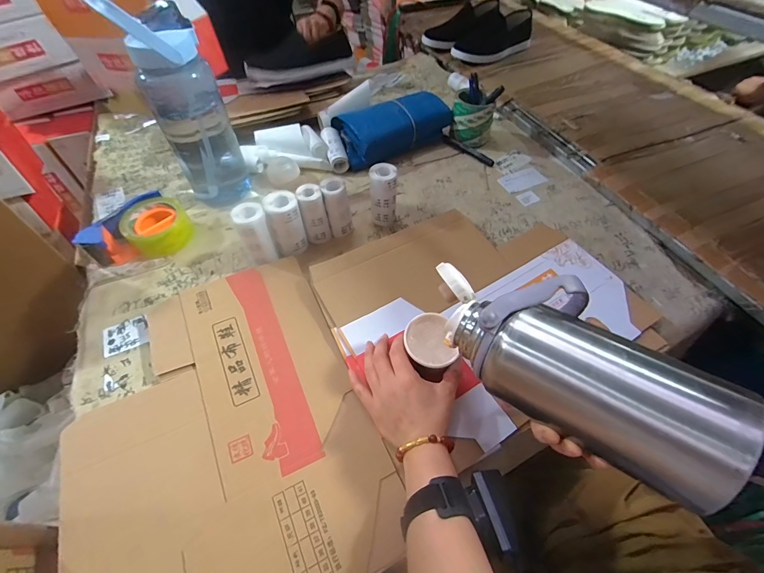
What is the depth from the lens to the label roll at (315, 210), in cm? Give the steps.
Edges: (305, 184), (322, 243)
True size across the view ≈ 9.9 cm
Size in pixels = √((322 - 305)² + (243 - 184)²) = 61 px
Focal length ≈ 350 px
Distance from the camera = focal length × true size / size in pixels = 350 × 9.9 / 61 = 56.8 cm
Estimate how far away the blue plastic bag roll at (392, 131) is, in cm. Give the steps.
Edges: (344, 147), (451, 109)
True size across the view ≈ 24.0 cm
Size in pixels = √((451 - 344)² + (147 - 109)²) = 114 px
Distance from the camera = focal length × true size / size in pixels = 350 × 24.0 / 114 = 73.7 cm
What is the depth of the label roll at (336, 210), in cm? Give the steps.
Edges: (330, 177), (345, 236)
True size across the view ≈ 9.9 cm
Size in pixels = √((345 - 330)² + (236 - 177)²) = 61 px
Distance from the camera = focal length × true size / size in pixels = 350 × 9.9 / 61 = 56.8 cm
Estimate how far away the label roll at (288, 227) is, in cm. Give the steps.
Edges: (276, 190), (296, 254)
True size across the view ≈ 10.6 cm
Size in pixels = √((296 - 276)² + (254 - 190)²) = 67 px
Distance from the camera = focal length × true size / size in pixels = 350 × 10.6 / 67 = 55.4 cm
